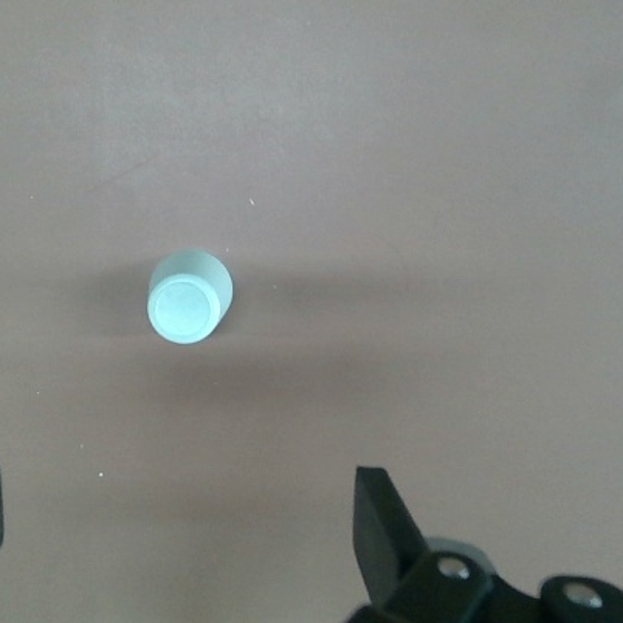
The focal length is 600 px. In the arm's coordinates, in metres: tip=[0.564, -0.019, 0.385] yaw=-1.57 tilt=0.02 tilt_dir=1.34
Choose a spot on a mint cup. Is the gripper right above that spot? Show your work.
Mint cup: pixel (186, 296)
Going straight down, the gripper lands at: (214, 296)
Offset right in the picture: about -0.021 m
Offset up in the picture: about 0.001 m
Picture right, in the arm's axes = (cos(yaw), sin(yaw)) = (cos(-1.57), sin(-1.57)) = (0.001, -1.000)
Picture up, in the arm's axes = (-sin(yaw), cos(yaw)) = (1.000, 0.001)
Move = offset right * picture right + offset up * picture up = -0.021 * (0.001, -1.000) + 0.001 * (1.000, 0.001) = (0.001, 0.021) m
Target = tip + move = (0.564, -0.019) + (0.001, 0.021) = (0.565, 0.002) m
Distance to move = sqrt(0.001^2 + 0.021^2) = 0.021 m
Lined up (within 0.02 m)? 0.021 >= 0.02, so no
